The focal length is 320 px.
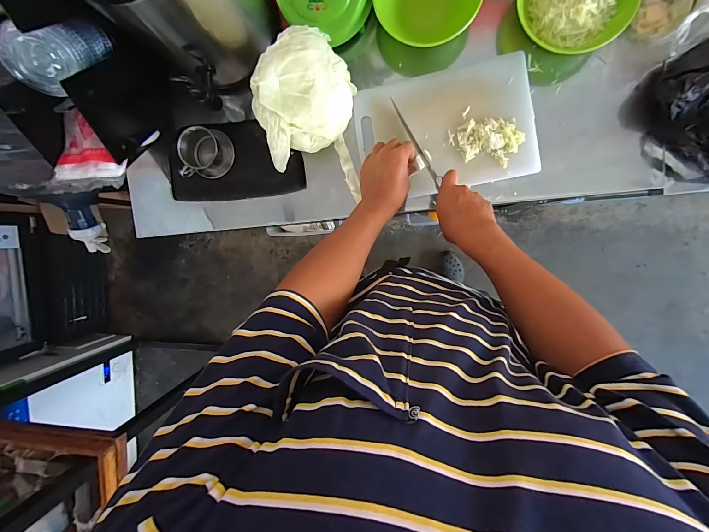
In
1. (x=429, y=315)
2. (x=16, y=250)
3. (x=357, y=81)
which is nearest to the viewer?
(x=429, y=315)

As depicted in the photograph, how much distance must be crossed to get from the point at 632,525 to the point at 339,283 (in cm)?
30.3

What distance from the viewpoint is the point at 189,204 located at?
656 millimetres

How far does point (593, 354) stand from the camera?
13.40 inches

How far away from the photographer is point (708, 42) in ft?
1.529

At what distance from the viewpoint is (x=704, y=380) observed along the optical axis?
1256 mm

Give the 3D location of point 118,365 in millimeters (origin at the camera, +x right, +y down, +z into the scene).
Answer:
(-1058, 445, 1438)

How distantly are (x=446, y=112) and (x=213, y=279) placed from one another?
1.306 m

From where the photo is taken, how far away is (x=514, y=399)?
24.6 cm

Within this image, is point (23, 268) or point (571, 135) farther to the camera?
point (23, 268)

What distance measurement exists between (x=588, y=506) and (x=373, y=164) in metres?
0.456

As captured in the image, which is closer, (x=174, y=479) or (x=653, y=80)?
(x=174, y=479)

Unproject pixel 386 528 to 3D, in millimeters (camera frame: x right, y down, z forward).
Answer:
(16, 132, 162)

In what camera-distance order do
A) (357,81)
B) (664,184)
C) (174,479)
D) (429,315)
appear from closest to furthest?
(174,479), (429,315), (664,184), (357,81)

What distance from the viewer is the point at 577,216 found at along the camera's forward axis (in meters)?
1.264

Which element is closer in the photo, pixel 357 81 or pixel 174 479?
pixel 174 479

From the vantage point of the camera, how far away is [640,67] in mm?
540

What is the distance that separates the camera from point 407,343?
11.88 inches

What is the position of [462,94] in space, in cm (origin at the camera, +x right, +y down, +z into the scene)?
(19.0, -30.3, 56.7)

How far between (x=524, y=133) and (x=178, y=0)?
0.565 m

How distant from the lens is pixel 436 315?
0.355 metres

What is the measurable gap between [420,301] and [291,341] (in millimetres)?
166

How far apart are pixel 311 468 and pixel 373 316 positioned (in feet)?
0.588
